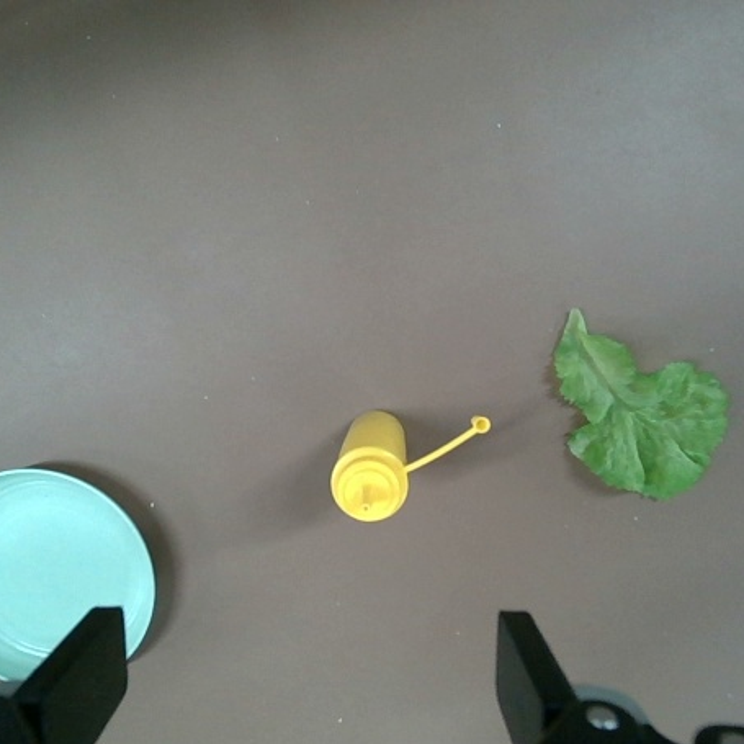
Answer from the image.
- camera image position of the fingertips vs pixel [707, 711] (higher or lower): higher
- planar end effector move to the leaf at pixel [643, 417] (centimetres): right: 24.2 / up: 0.2
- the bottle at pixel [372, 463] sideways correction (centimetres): right: 2.1
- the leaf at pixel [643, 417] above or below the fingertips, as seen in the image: above
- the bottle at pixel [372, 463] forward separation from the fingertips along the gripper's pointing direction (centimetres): 21.7
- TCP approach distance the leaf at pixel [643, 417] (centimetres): 34.1
